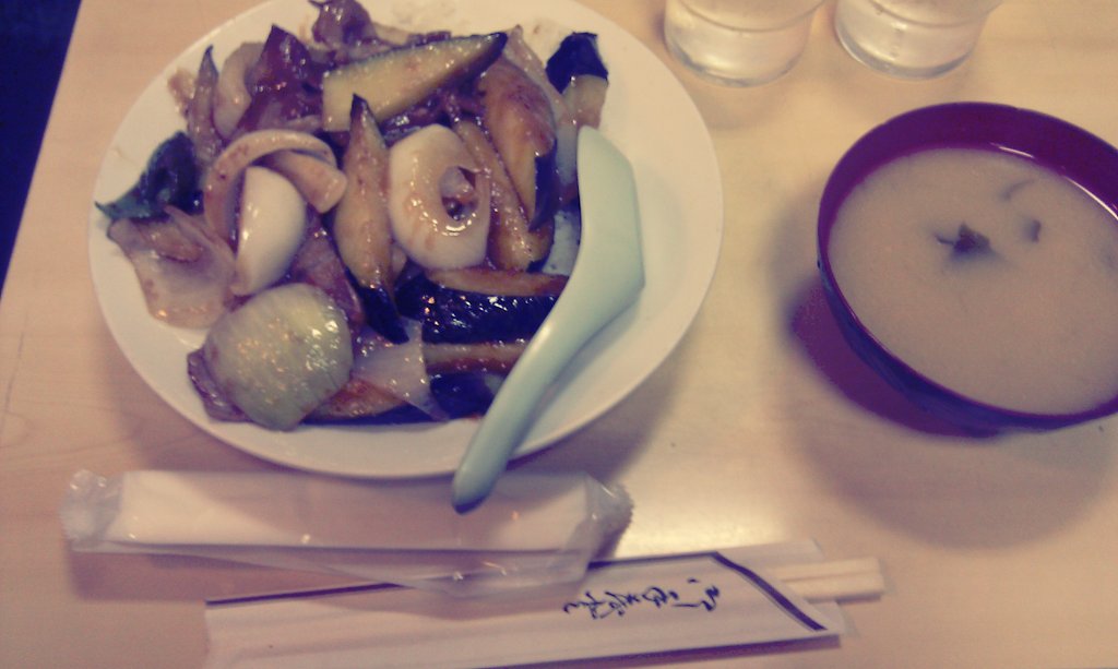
Range to the plastic-wrapped wet towel seen at [353, 525]? Reply in plain English.
Looking through the camera, the plastic-wrapped wet towel seen at [353, 525] is about 31.9 cm away.

How far is it from the purple eggplant skin seen at [368, 224] over to the wooden chopstick seen at [833, 578]? Reply in plain English.
The 3D distance between the purple eggplant skin seen at [368, 224] and the wooden chopstick seen at [833, 578] comes to 19.9 cm.

Work out how far the sliced onion seen at [281, 354] is from the camera's viewpoint. Reply in plain English.
The depth of the sliced onion seen at [281, 354] is 30.2 cm.

What distance separates the plastic-wrapped wet towel seen at [353, 525] from the pale blue plastic spoon seen at [569, 315]? Reply in plain English.
The segment joining the plastic-wrapped wet towel seen at [353, 525] and the pale blue plastic spoon seen at [569, 315] has a length of 10.2 cm.

Range to the wooden chopstick seen at [833, 578]? Reply in plain English.
The wooden chopstick seen at [833, 578] appears at a camera distance of 32.3 cm.

